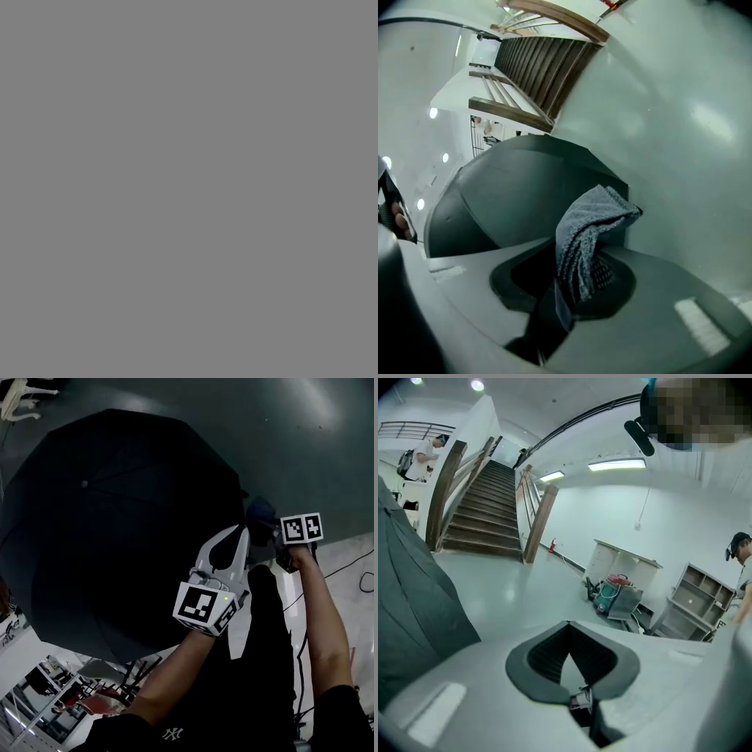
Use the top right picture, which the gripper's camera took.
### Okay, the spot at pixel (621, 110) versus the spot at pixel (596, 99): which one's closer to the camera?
The nearer one is the spot at pixel (621, 110).

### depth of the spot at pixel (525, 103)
Depth: 1705mm.

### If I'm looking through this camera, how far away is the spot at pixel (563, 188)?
Somewhere near 232mm.

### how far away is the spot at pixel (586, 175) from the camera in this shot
Maybe 272mm.

